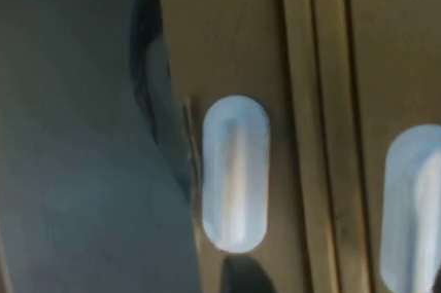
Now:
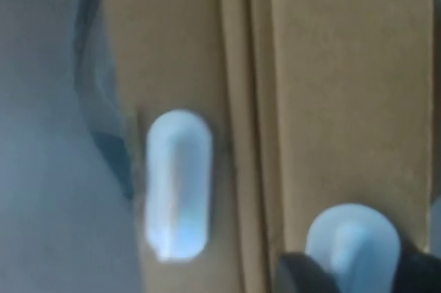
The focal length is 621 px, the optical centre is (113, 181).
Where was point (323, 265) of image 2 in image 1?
moved
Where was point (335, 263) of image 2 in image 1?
moved
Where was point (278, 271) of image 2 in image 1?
moved
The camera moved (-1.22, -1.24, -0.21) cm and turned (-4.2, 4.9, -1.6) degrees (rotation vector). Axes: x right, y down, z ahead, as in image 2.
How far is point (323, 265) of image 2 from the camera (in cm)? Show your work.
Same point in image 1: it moved, so can't triangulate
Depth ~ 11.5 cm
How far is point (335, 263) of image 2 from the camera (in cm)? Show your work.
Same point in image 1: it moved, so can't triangulate
Depth ~ 11.3 cm
